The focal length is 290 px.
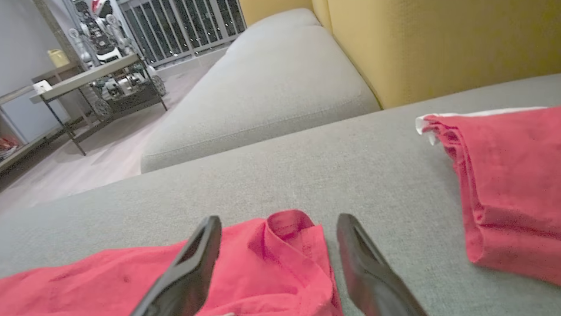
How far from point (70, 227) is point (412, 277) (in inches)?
15.97

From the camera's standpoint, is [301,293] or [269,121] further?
[269,121]

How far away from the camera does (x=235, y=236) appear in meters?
0.212

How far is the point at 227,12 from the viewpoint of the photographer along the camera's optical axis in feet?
12.371

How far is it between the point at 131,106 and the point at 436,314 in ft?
10.055

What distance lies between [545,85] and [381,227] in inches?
13.57

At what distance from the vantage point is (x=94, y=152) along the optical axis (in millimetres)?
2034

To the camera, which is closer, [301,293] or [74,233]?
[301,293]

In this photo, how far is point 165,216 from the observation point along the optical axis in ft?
1.017

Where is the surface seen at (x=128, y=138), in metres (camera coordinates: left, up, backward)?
(1.092, 0.140, -2.095)

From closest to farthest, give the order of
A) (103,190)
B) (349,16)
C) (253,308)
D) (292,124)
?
(253,308)
(103,190)
(292,124)
(349,16)

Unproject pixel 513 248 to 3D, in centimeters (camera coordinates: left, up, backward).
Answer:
(-12.6, -4.8, -15.1)

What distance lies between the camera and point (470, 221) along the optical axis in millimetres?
181

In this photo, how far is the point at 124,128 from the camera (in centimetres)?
236.3

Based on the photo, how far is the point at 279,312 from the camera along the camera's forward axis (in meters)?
0.147

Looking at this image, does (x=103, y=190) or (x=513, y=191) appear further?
(x=103, y=190)

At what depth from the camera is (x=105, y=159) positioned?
1.843 metres

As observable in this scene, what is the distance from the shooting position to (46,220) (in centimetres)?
41.6

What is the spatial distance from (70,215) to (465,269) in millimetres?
476

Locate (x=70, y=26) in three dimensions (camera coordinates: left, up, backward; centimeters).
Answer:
(236.9, 148.1, -337.2)

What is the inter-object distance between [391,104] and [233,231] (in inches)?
18.77

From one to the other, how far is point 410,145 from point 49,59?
3848 mm

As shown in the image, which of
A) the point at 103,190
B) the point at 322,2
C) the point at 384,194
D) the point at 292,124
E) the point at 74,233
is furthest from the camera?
the point at 322,2
